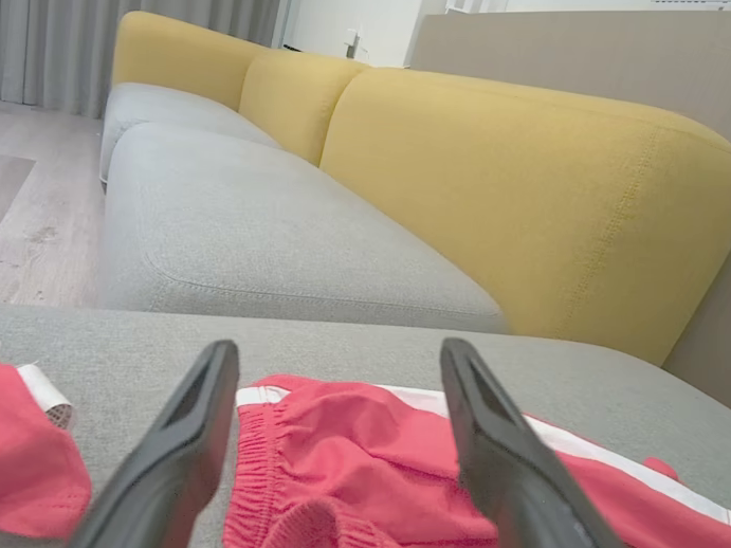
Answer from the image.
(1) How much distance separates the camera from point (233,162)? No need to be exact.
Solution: About 43 inches from the camera.
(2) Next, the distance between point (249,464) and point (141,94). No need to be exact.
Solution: Somewhere around 85 inches.
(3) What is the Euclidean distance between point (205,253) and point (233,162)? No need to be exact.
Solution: It comes to 20 inches.
